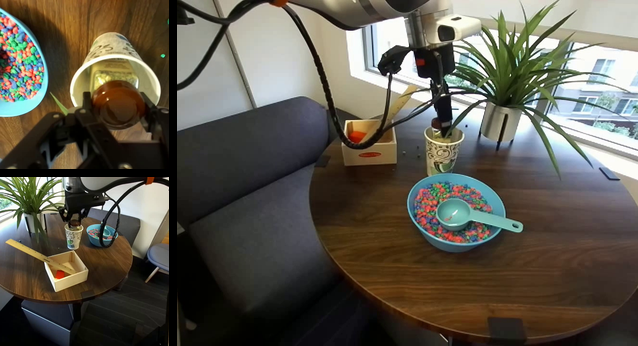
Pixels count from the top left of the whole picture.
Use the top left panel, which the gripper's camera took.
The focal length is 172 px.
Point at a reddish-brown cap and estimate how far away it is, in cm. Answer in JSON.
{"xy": [117, 103], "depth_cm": 13.7}
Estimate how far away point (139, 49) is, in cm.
26.2
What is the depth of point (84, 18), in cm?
24.5
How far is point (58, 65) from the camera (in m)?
0.292
